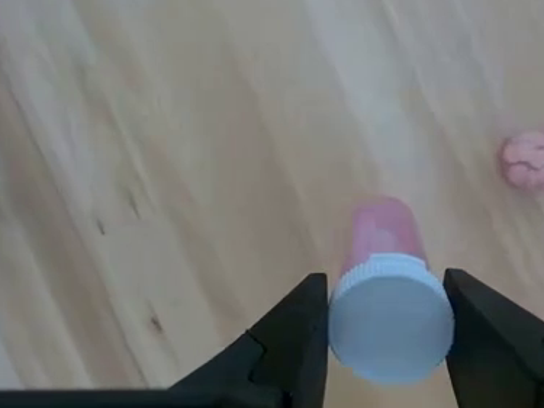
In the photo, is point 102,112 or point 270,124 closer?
point 270,124

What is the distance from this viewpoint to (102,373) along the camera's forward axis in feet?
1.118

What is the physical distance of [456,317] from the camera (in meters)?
0.086

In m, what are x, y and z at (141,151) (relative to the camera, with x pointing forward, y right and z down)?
(0.325, -0.084, -0.034)

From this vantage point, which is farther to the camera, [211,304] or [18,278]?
[18,278]

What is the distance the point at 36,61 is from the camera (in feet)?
1.066

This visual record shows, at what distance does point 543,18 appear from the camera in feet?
0.517

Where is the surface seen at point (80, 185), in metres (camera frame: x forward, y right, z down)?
(0.330, -0.125, -0.012)

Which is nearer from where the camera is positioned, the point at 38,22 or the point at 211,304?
the point at 211,304

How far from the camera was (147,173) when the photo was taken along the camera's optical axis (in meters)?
0.326

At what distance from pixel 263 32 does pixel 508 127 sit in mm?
94

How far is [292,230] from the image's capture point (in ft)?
0.567

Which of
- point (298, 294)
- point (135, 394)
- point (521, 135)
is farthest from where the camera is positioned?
point (521, 135)

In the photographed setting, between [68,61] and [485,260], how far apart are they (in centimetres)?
28.4

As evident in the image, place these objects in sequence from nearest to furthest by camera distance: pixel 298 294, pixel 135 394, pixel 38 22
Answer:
pixel 135 394, pixel 298 294, pixel 38 22

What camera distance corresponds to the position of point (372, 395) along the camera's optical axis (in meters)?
0.176

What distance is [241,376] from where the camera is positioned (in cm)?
6.2

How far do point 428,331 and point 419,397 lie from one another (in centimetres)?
10.4

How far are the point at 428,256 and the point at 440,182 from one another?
0.028 meters

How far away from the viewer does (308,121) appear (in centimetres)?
16.9

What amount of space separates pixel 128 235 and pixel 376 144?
0.704 ft

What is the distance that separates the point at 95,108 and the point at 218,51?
0.182 metres

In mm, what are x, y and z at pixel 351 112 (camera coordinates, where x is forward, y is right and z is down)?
(167, 29, -33)
